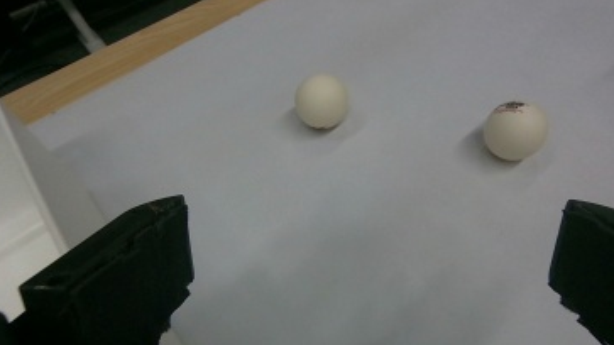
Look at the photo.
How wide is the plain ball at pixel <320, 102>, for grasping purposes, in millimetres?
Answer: Approx. 40 mm.
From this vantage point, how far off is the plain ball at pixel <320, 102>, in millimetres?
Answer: Approx. 261 mm.
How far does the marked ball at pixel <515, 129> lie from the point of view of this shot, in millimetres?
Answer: Approx. 233 mm.
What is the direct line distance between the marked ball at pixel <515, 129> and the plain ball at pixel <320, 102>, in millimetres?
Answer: Approx. 130 mm.
